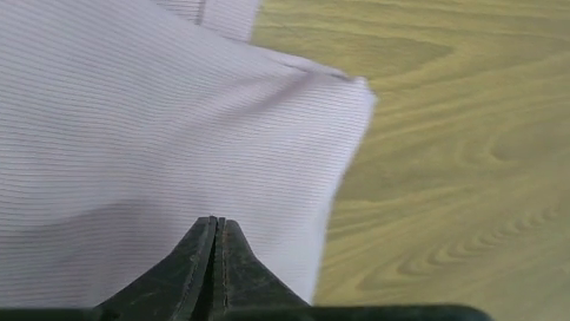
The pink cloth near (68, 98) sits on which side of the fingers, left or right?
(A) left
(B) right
(A)
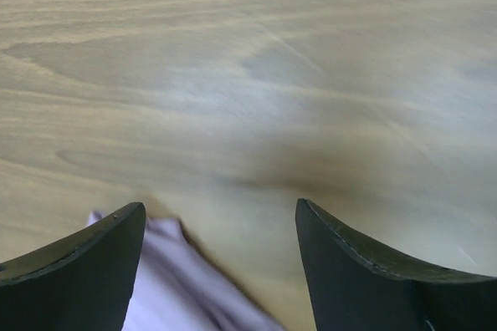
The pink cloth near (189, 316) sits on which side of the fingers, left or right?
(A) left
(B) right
(A)
